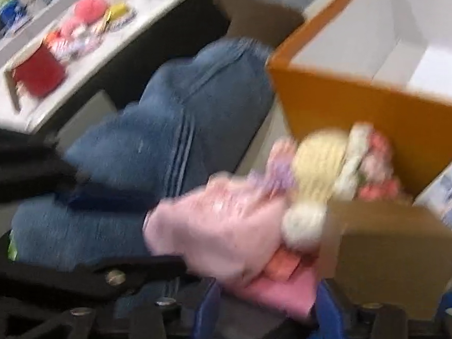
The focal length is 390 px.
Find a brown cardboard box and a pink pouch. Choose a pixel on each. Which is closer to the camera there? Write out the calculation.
Brown cardboard box: at (385, 252), depth ≈ 16.9 cm
Pink pouch: at (224, 228), depth ≈ 21.9 cm
Depths: 16.9 < 21.9
Answer: brown cardboard box
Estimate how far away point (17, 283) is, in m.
0.122
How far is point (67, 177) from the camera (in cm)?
16.6
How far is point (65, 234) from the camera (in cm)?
23.8
